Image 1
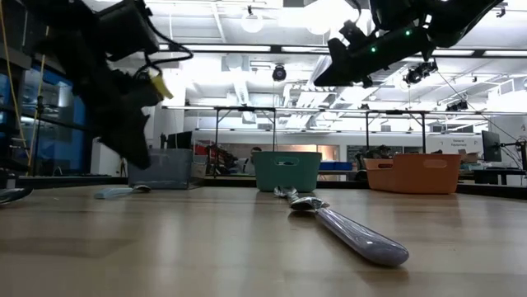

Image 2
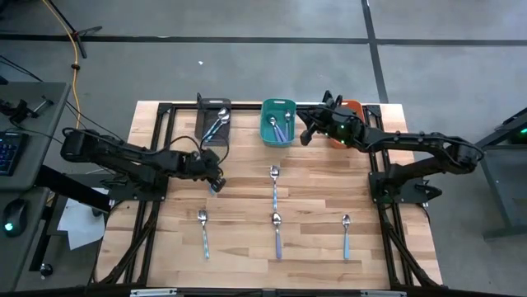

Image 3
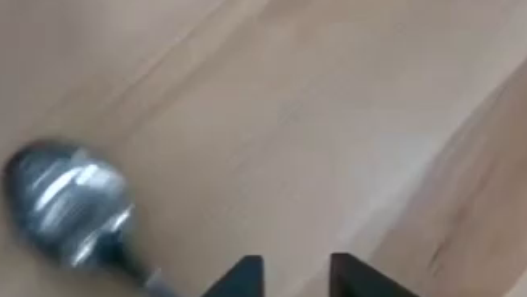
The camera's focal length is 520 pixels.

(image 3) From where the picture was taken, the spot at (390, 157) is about 16 cm away.
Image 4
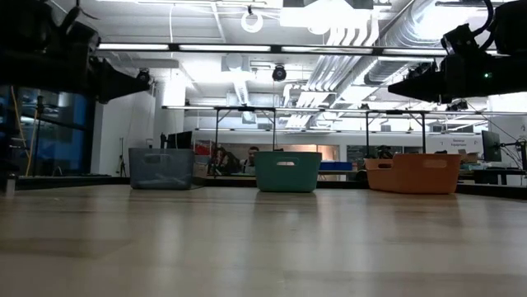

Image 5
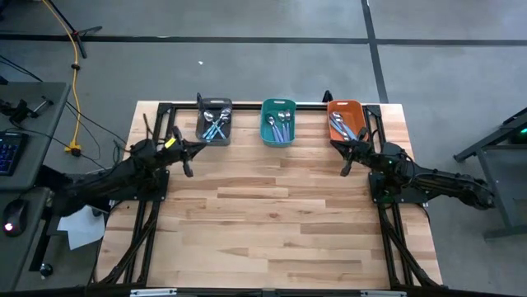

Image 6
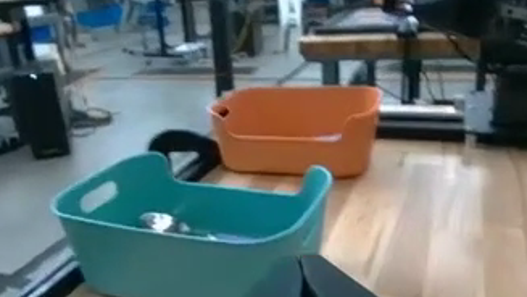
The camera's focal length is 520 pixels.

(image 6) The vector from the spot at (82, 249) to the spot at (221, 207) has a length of 14 cm.
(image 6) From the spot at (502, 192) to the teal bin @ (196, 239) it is 37 cm.
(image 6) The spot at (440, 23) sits 50 cm from the camera.
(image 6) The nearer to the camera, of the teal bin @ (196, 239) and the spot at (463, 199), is the teal bin @ (196, 239).
